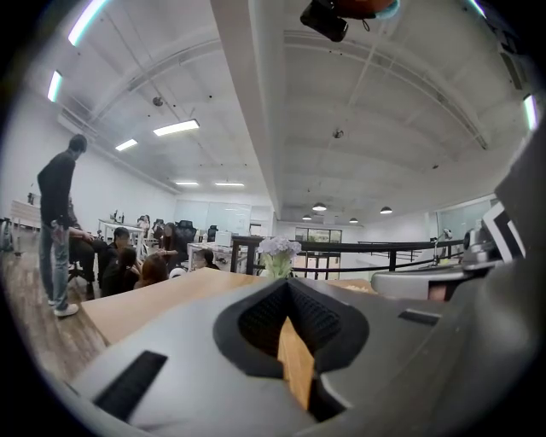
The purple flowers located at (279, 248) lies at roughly 41 cm from the camera.
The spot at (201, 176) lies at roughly 551 cm from the camera.
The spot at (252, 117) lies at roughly 107 cm from the camera.
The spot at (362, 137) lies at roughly 258 cm from the camera.
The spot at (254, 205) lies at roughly 547 cm from the camera.
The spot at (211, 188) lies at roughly 555 cm from the camera.
